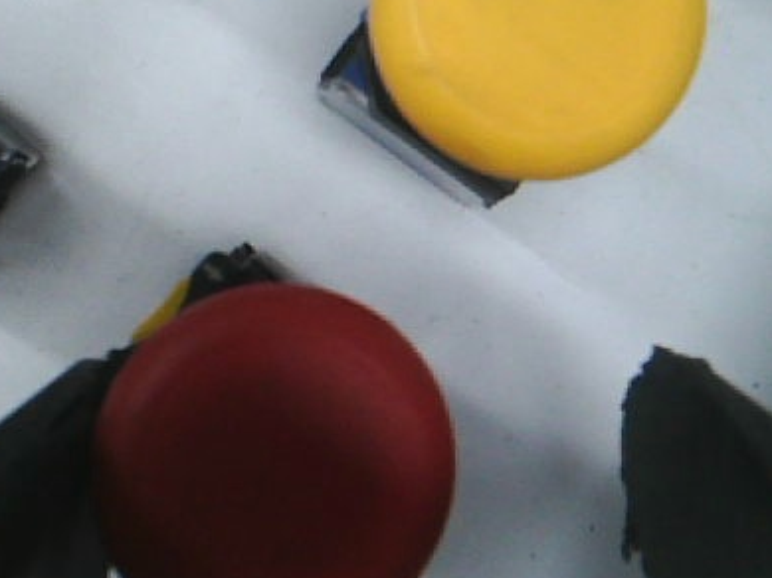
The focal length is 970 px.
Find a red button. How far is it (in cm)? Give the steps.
Position in the image: (278, 450)
Endpoints: (97, 468), (454, 468)
Span in pixels = 454 - 97 = 357 px
Actual span: about 3.6 cm
Depth = focal length * actual span / span in pixels = 970 * 3.6 / 357 = 9.8 cm
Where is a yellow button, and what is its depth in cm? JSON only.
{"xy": [537, 10], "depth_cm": 10.7}
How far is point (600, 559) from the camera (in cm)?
18.3
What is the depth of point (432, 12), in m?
0.106
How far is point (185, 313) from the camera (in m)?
0.103
